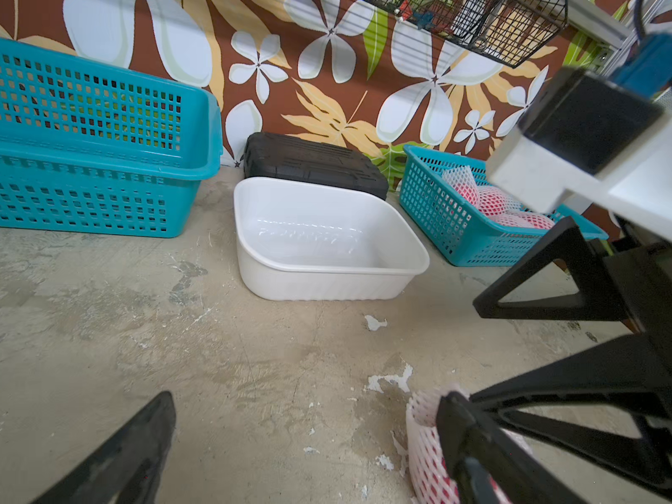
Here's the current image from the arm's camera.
From the camera's view, the black case @ (278, 156) is located, with respect to the hand, on the left.
The white rectangular plastic tub @ (326, 242) is offset from the black case @ (278, 156), in the camera's directions, by 2.9 inches right, 4.9 inches down and 0.5 inches back.
